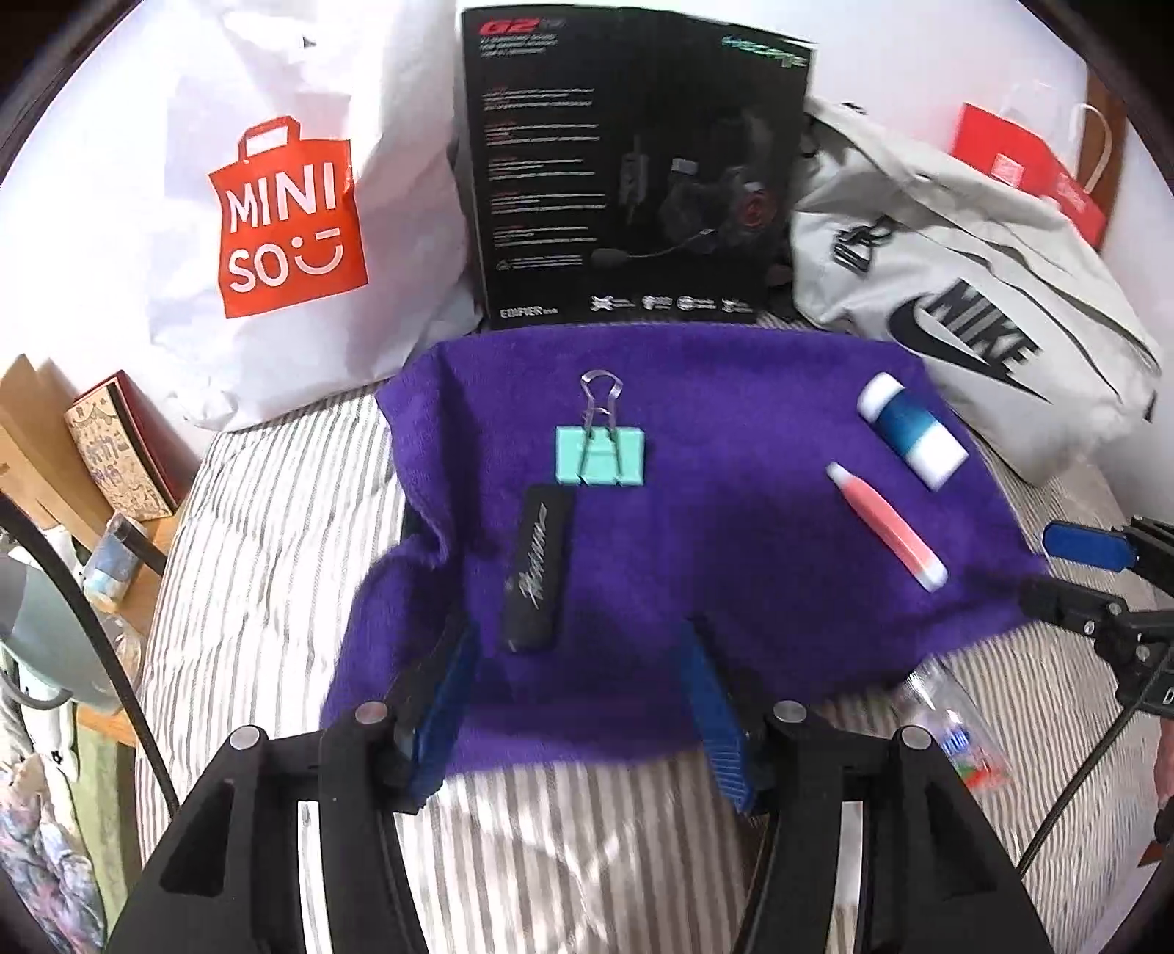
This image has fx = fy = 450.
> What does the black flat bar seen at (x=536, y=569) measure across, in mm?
Roughly 23 millimeters.
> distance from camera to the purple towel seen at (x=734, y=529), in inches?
Roughly 8.2 inches.
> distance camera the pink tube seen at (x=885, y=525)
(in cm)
Roughly 19.8 centimeters.
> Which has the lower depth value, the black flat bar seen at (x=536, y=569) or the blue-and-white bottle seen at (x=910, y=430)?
The black flat bar.
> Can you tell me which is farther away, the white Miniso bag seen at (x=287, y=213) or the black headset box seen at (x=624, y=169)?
The black headset box.
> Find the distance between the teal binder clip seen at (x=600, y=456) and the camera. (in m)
Roughly 0.217 meters.
